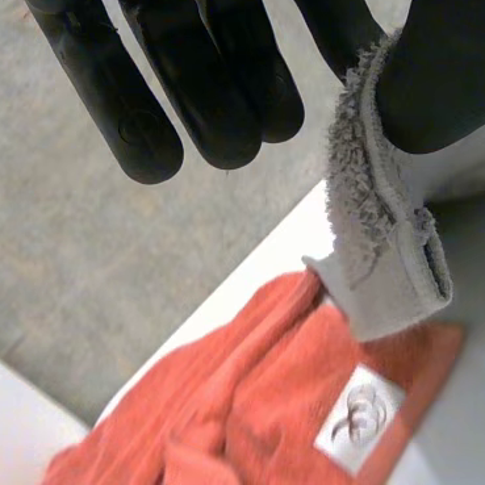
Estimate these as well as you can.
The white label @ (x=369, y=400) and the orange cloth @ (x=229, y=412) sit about 12 centimetres from each other.
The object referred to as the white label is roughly 5 centimetres long.
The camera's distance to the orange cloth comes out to 36 centimetres.
